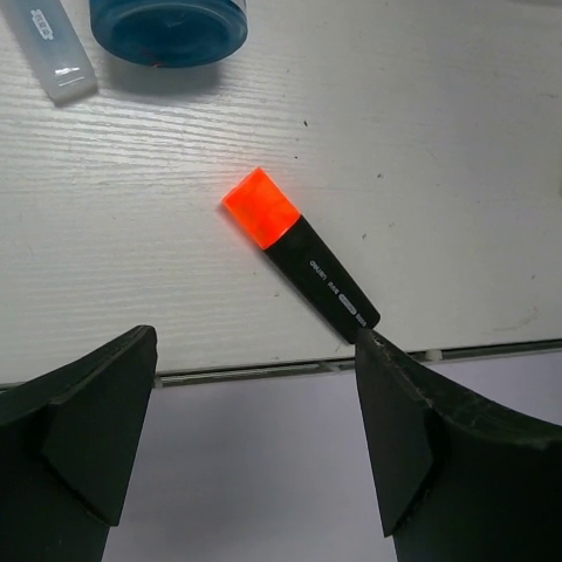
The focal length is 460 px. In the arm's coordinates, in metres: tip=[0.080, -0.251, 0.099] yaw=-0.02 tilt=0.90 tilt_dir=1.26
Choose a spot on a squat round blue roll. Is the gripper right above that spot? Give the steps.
Squat round blue roll: at (173, 34)
Spot straight below the gripper: (201, 311)
Offset right in the picture ≈ -0.017 m
Offset up in the picture ≈ 0.121 m
Picture right, in the arm's axes = (cos(yaw), sin(yaw)) = (cos(-0.02), sin(-0.02)) = (1.000, -0.020)
Picture up, in the arm's axes = (-sin(yaw), cos(yaw)) = (0.020, 1.000)
Move = offset right × picture right + offset up × picture up = -0.017 × (1.000, -0.020) + 0.121 × (0.020, 1.000) = (-0.015, 0.121) m
New position = tip + move = (0.080, -0.251) + (-0.015, 0.121) = (0.065, -0.130) m
Distance to move = √((-0.015)² + 0.121²) = 0.122 m
Lined up (within 0.02 m)? 0.122 ≥ 0.02, so no
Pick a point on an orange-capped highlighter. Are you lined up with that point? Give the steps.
Orange-capped highlighter: at (259, 205)
Spot straight below the gripper: (201, 311)
Offset right in the picture ≈ 0.027 m
Offset up in the picture ≈ 0.053 m
Picture right, in the arm's axes = (cos(yaw), sin(yaw)) = (cos(-0.02), sin(-0.02)) = (1.000, -0.020)
Picture up, in the arm's axes = (-sin(yaw), cos(yaw)) = (0.020, 1.000)
Move = offset right × picture right + offset up × picture up = 0.027 × (1.000, -0.020) + 0.053 × (0.020, 1.000) = (0.028, 0.052) m
New position = tip + move = (0.080, -0.251) + (0.028, 0.052) = (0.108, -0.199) m
Distance to move = √(0.028² + 0.052²) = 0.059 m
Lined up (within 0.02 m)? 0.059 ≥ 0.02, so no
